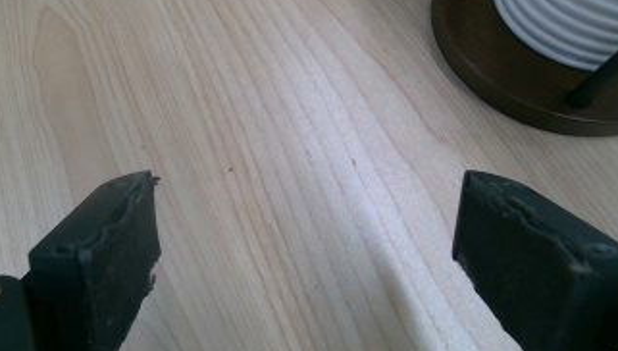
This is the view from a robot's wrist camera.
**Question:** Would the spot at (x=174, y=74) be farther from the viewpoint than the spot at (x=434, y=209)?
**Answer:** Yep.

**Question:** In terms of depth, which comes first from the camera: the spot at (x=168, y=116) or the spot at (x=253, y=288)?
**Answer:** The spot at (x=253, y=288) is nearer.

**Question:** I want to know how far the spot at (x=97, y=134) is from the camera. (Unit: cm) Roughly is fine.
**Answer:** It's about 17 cm away.

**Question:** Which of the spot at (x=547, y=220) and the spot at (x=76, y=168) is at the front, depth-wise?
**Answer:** The spot at (x=547, y=220) is the nearer one.

